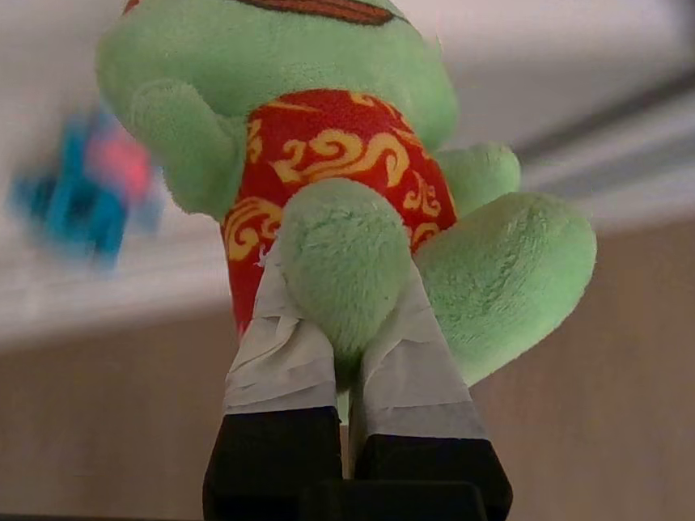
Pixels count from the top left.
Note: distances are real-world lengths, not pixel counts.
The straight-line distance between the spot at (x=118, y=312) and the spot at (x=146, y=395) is 129 millimeters.
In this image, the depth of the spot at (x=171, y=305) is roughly 658 millimeters.
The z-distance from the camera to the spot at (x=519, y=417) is 947 millimeters.
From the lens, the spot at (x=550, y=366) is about 1001 millimeters away.
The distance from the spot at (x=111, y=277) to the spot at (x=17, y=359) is 158 millimeters.
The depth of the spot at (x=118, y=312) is 626 millimeters.
